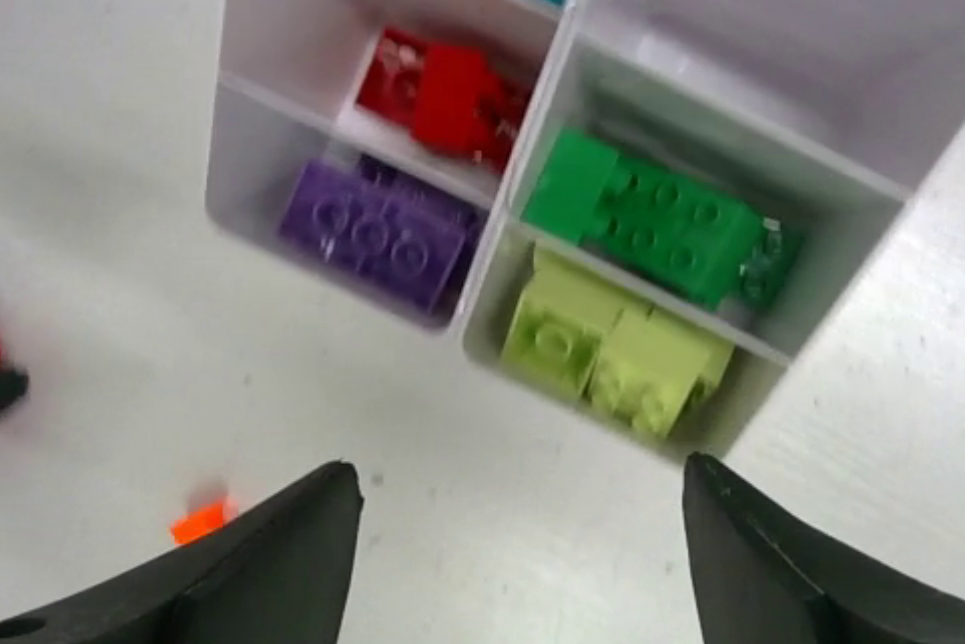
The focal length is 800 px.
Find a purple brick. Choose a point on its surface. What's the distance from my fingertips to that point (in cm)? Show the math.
Where the fingertips would meet: pixel (519, 475), depth ≈ 14.9 cm
Purple brick: pixel (372, 231), depth ≈ 28.1 cm
Forward = object depth − fingertip depth = 28.1 − 14.9 = 13.2 cm
Right of the fingertips ≈ -5.7 cm
Down from the fingertips ≈ -6.9 cm
Distance = √(forward² + right² + down²) = √(13.2² + (-5.7)² + (-6.9)²) = 15.9 cm
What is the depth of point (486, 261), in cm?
23.5
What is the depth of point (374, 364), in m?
0.33
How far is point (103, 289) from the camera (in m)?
0.34
